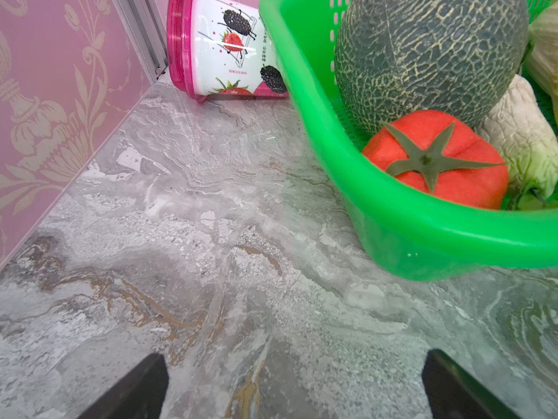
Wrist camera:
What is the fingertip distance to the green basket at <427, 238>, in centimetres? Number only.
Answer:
6
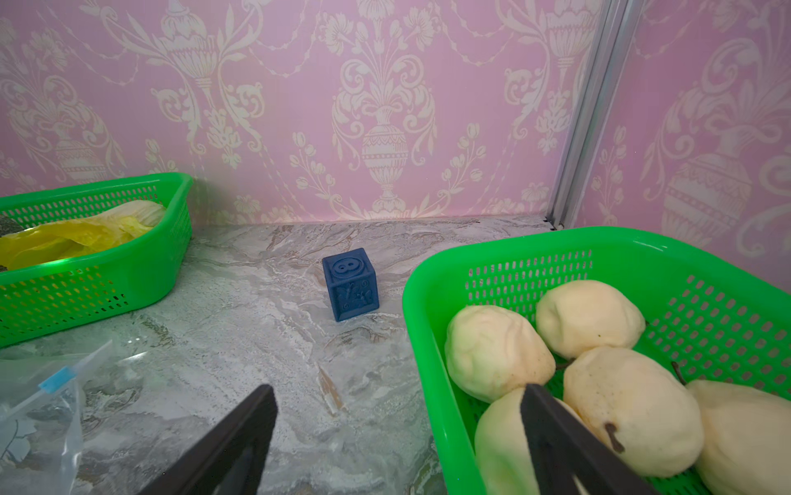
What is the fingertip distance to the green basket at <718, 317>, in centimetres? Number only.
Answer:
29
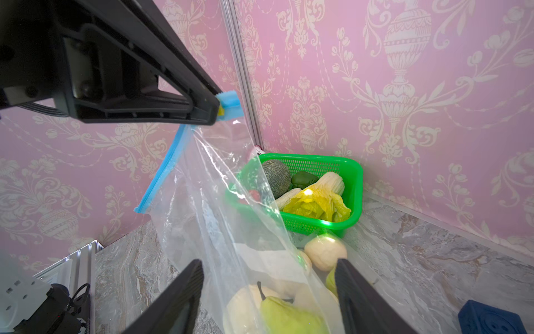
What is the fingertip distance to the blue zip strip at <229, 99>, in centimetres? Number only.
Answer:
9
